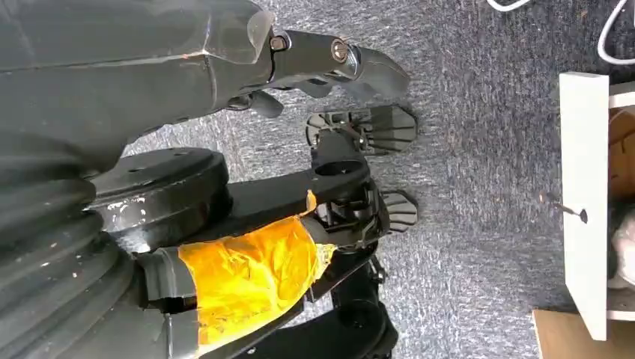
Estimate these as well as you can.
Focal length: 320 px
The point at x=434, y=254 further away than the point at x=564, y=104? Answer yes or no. Yes
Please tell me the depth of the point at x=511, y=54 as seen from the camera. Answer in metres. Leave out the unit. 0.519
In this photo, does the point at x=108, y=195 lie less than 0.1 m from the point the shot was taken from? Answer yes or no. No
